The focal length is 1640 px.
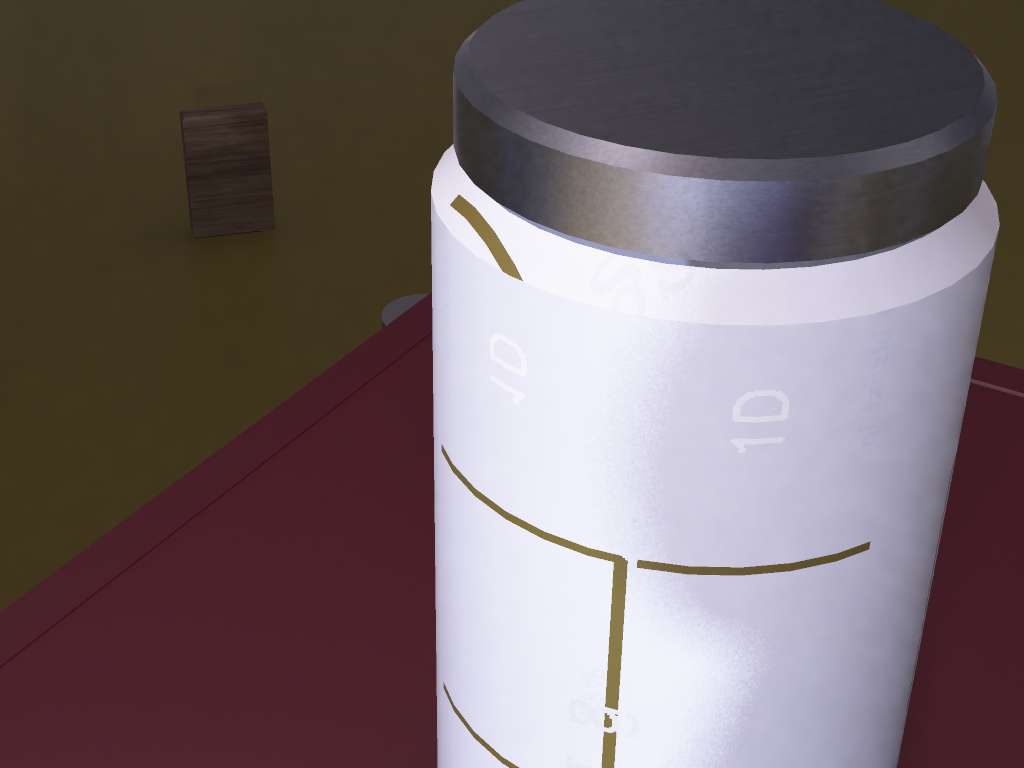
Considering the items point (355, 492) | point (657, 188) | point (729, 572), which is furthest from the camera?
point (355, 492)

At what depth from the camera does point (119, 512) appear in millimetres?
2291

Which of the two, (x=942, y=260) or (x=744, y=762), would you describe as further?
(x=744, y=762)

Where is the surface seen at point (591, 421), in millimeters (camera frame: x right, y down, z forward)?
(10, 5, 216)

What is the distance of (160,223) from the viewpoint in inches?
120.67

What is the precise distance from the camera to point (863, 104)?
0.21 metres

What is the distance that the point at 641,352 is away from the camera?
208 millimetres

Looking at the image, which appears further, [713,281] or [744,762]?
[744,762]

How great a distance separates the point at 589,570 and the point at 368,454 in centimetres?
17.6

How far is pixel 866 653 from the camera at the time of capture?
242mm

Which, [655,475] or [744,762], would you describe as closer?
[655,475]

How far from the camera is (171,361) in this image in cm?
264.1

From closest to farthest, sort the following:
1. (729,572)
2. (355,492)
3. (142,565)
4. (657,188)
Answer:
1. (657,188)
2. (729,572)
3. (142,565)
4. (355,492)

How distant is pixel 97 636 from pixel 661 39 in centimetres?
18.2

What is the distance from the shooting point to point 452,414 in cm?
23.9

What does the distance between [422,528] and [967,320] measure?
17.7cm

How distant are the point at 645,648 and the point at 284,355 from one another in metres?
2.46

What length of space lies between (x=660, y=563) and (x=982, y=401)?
0.23m

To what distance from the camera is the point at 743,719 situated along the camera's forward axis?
238 mm

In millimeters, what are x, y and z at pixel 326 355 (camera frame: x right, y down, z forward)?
(-301, -46, 2664)

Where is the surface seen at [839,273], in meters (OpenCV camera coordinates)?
(0.041, -0.014, 0.207)

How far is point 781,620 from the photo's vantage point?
0.23 meters

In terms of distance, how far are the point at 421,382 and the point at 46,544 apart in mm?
1911
